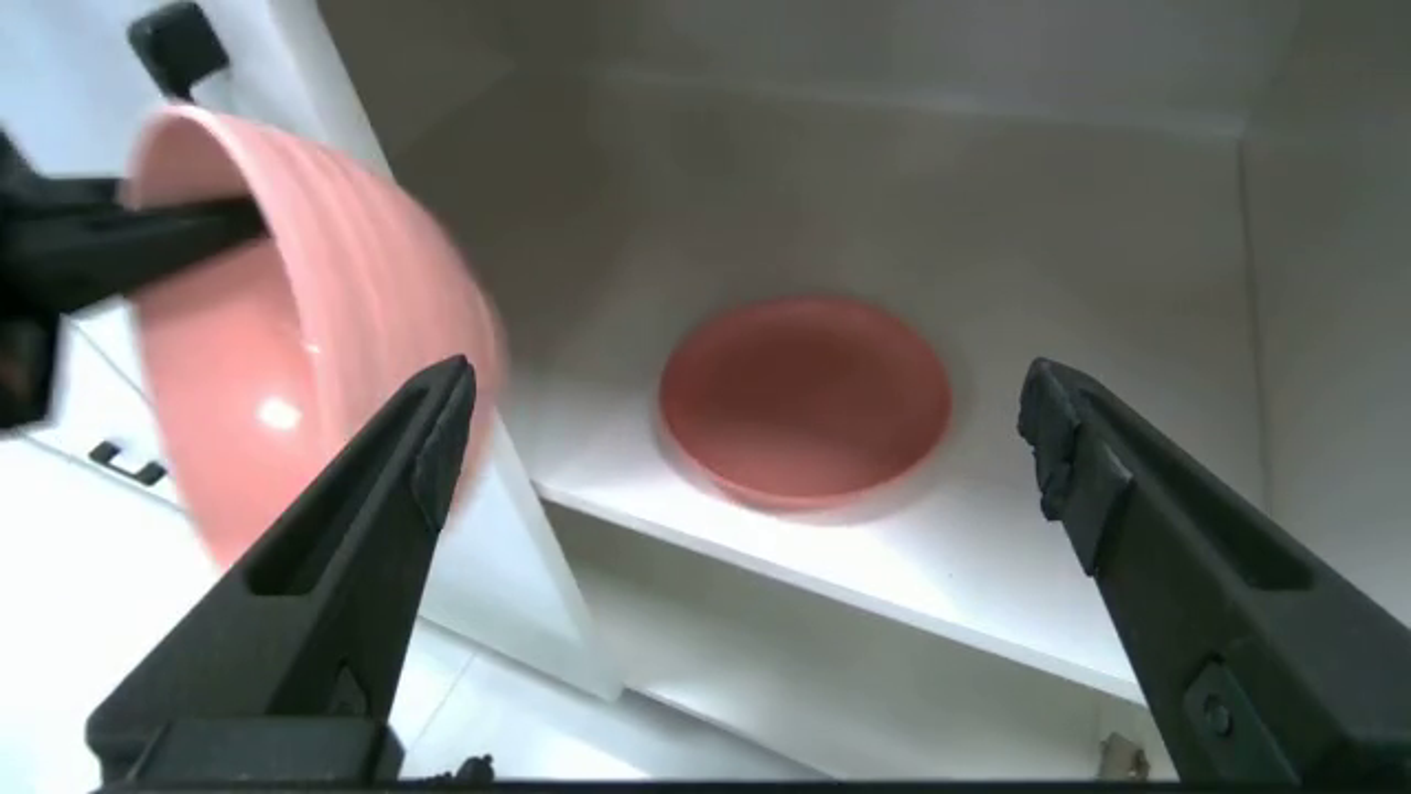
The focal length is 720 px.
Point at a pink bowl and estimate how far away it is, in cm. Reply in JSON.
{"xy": [805, 387], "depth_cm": 40.4}
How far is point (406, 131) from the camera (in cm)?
69.9
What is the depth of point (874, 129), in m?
0.591
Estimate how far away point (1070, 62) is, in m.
0.565
